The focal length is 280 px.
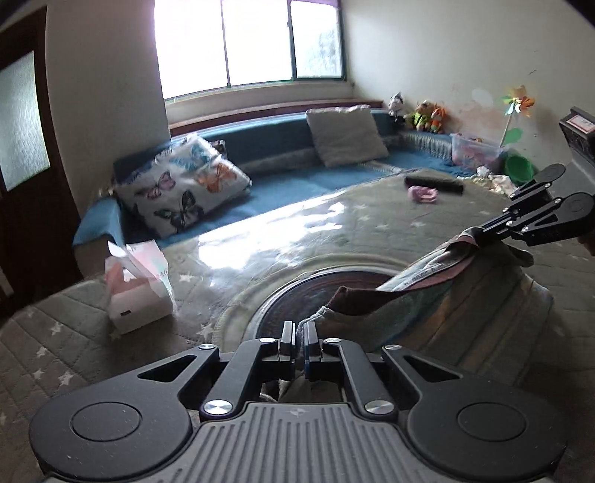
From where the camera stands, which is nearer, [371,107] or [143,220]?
[143,220]

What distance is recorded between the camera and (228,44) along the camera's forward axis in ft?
6.45

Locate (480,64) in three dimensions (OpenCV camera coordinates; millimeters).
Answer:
(1400, -1528, 1383)

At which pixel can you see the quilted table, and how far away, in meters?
[335, 226], 0.487 meters

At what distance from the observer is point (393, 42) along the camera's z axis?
193.9 cm

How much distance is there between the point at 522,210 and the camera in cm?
23.1

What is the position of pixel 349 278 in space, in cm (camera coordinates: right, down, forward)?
(6.6, 2.4, 36.9)

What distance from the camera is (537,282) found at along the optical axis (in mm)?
312

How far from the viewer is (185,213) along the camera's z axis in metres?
1.27

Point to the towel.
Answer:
(457, 297)

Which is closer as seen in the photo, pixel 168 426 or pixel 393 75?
pixel 168 426

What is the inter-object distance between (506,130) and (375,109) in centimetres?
126.1

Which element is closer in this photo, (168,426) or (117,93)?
(168,426)

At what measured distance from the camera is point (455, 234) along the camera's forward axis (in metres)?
0.44

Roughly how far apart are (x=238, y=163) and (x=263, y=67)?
1.37 metres

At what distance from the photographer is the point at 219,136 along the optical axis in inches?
63.90

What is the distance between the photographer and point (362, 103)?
2.48 metres

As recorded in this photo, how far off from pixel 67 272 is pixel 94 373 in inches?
76.85

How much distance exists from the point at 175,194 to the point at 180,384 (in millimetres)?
1388
